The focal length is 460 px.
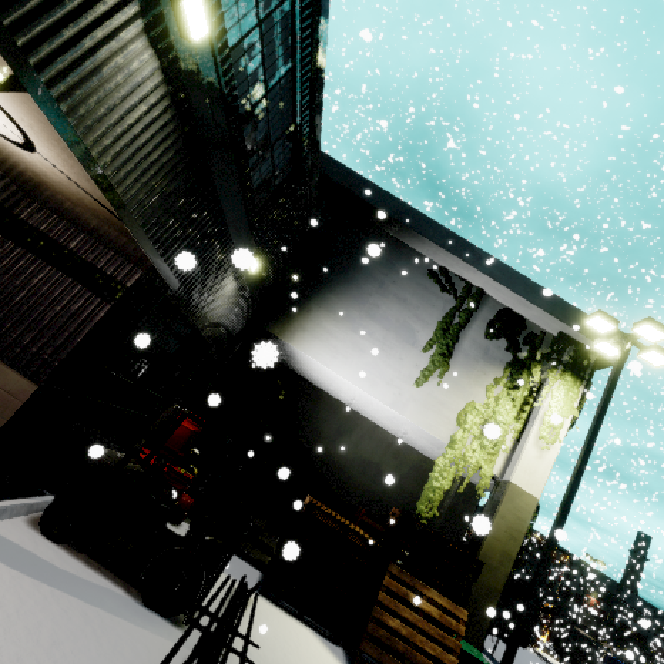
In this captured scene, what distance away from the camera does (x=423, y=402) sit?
13.7 meters

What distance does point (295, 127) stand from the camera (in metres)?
8.34

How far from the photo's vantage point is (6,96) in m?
3.42

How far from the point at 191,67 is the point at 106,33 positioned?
121 centimetres

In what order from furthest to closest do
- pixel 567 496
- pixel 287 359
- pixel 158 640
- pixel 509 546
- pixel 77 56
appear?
1. pixel 287 359
2. pixel 509 546
3. pixel 567 496
4. pixel 158 640
5. pixel 77 56

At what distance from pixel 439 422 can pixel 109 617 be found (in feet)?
31.9

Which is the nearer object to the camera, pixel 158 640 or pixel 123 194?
pixel 123 194

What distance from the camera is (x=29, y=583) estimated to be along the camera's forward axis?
17.9 ft

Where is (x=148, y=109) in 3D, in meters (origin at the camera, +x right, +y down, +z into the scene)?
(-1.87, -2.32, 4.81)

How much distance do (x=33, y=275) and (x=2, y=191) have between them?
118 centimetres

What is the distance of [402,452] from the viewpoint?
1718 centimetres

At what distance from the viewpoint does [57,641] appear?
482cm

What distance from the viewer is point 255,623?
8203mm

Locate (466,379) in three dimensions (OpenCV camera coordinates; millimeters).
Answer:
(4254, 1468, 13938)

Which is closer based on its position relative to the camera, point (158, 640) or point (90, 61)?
point (90, 61)

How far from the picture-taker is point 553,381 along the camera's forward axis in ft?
44.2

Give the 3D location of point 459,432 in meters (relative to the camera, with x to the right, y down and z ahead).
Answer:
(3.84, 2.95, 13.40)

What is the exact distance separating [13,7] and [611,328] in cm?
1348

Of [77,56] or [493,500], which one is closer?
[77,56]

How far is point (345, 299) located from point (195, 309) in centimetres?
610

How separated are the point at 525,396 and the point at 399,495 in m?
6.00

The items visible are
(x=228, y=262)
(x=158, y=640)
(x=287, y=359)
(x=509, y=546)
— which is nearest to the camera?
(x=158, y=640)

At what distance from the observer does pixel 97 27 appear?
12.4ft
